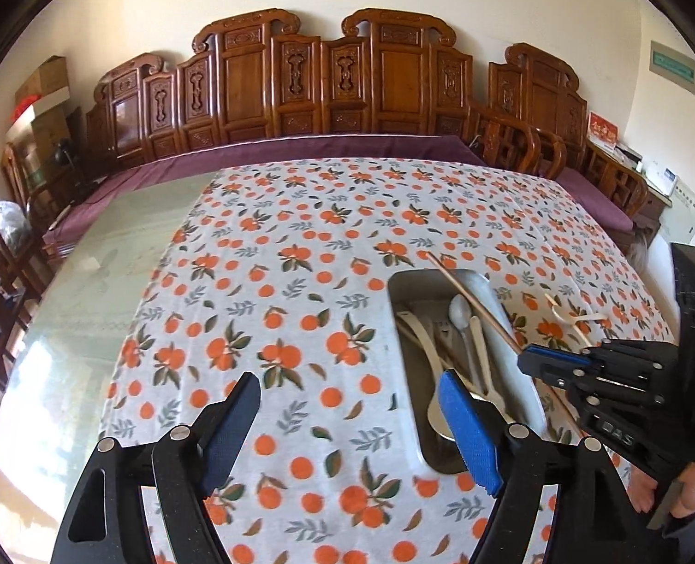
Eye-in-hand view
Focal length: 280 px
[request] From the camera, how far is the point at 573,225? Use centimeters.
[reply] 50.7 cm.
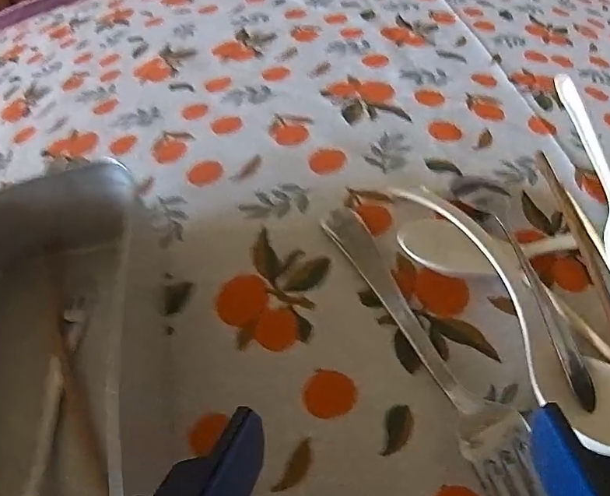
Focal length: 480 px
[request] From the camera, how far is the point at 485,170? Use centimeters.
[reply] 25.5 cm.
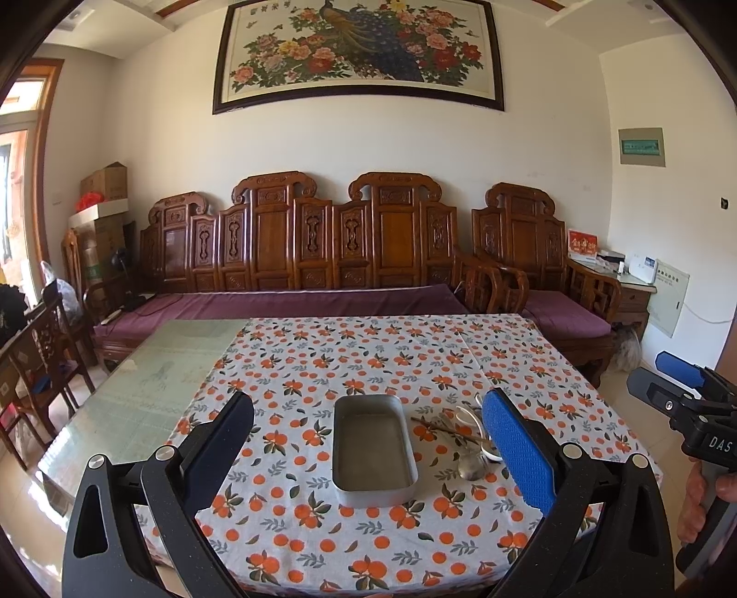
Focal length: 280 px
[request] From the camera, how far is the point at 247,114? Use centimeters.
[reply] 129.2 cm.
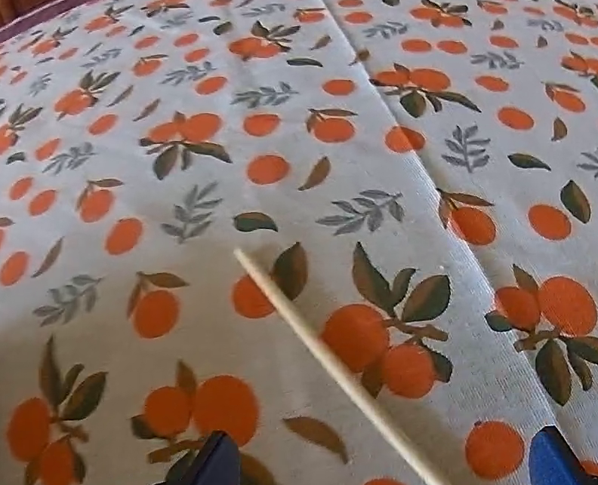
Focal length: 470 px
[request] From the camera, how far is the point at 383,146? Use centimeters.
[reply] 22.8 cm.
